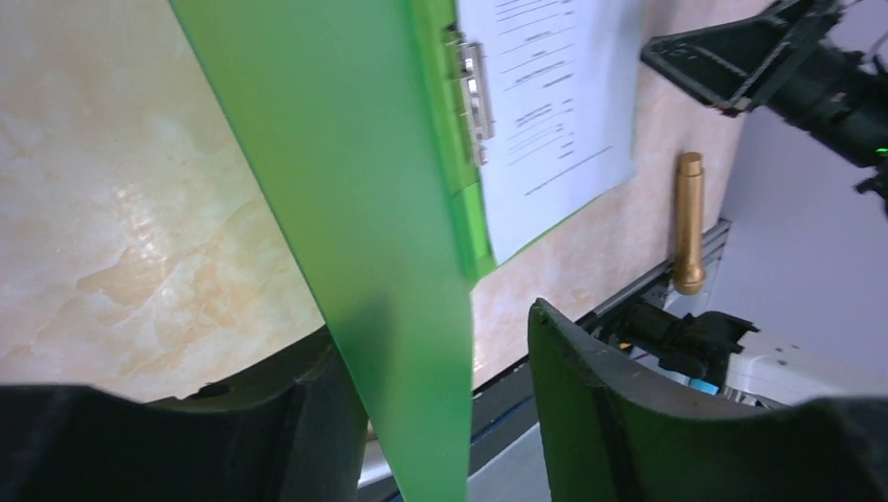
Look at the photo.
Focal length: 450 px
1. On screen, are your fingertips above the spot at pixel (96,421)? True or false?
True.
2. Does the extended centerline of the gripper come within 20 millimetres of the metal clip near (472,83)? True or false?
False
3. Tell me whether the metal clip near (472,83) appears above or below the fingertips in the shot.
In the shot, the metal clip near (472,83) is above the fingertips.
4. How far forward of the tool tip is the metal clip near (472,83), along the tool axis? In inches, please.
I'd say 8.6 inches.
